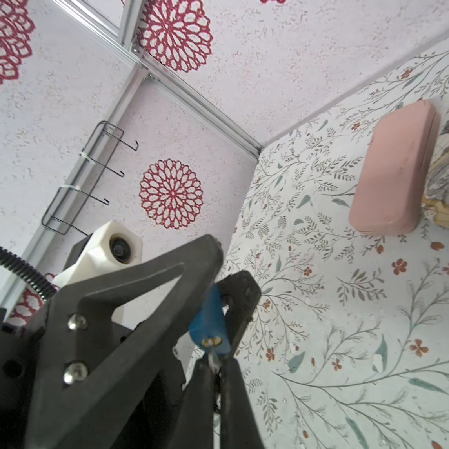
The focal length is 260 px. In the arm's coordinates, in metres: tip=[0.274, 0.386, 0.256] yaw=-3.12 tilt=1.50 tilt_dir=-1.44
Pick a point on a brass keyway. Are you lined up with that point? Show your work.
Brass keyway: pixel (211, 341)
Spot straight below the gripper: (215, 374)
Gap right in the image ~ 0.006 m
Gap up in the image ~ 0.007 m
Image right, in the arm's axes = (cos(yaw), sin(yaw)) = (cos(-3.12), sin(-3.12)) = (-1.000, -0.022)
Image up, in the arm's axes = (-sin(yaw), cos(yaw)) = (0.022, -1.000)
Move = gap right * image right + gap up * image up = 0.006 * (-1.000, -0.022) + 0.007 * (0.022, -1.000) = (-0.006, -0.007) m
Target = tip + move = (0.274, 0.386) + (-0.006, -0.007) = (0.268, 0.379) m
Distance to move = sqrt((-0.006)**2 + (-0.007)**2) = 0.009 m
Lined up (within 0.02 m)? 0.009 < 0.02, so yes
